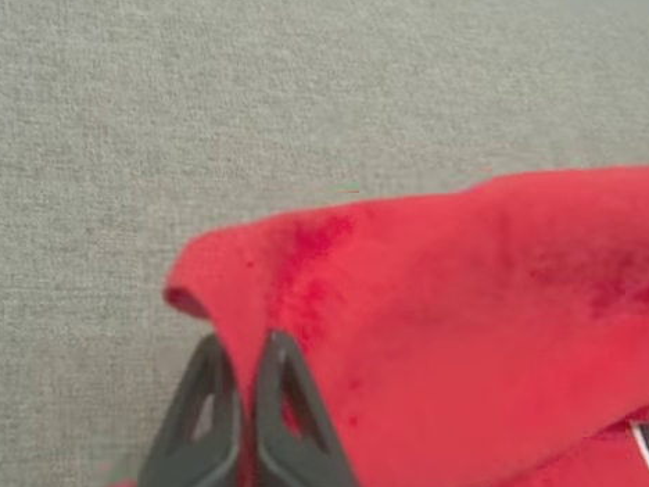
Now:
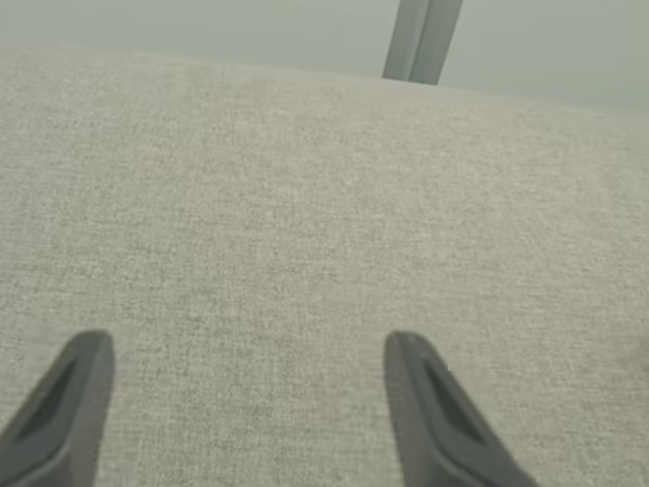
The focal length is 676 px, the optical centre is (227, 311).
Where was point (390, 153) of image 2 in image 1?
[309, 103]
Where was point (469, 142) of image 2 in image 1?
[410, 68]
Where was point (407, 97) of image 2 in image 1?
out of view
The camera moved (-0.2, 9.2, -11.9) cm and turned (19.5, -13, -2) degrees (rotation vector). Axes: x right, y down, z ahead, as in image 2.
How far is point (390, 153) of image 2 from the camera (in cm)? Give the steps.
Match in image 1: (309, 103)
Lens distortion: small
With the camera's turn undone = (309, 103) rotated by (-19.5, 13, 2) degrees = (469, 341)
Shift in y = 341 − 153 = 188 px
Pixels from centre = 341 − 311 = 30 px
Depth = (focal length × move down − pixels from centre × move ahead) ÷ shift = (676 × 9.2 − 30 × (-11.9)) ÷ 188 = (6219.2 − (-357)) ÷ 188 = 6576.2 ÷ 188 = 35.0 cm
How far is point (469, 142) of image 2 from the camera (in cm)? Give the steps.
Match in image 1: (410, 68)
Lens distortion: small
With the camera's turn undone = (410, 68) rotated by (-19.5, 13, 2) degrees = (577, 307)
Shift in y = 307 − 142 = 165 px
Pixels from centre = 307 − 311 = -4 px
Depth = (focal length × move down − pixels from centre × move ahead) ÷ shift = (676 × 9.2 − (-4) × (-11.9)) ÷ 165 = (6219.2 − 47.6) ÷ 165 = 6171.6 ÷ 165 = 37.4 cm
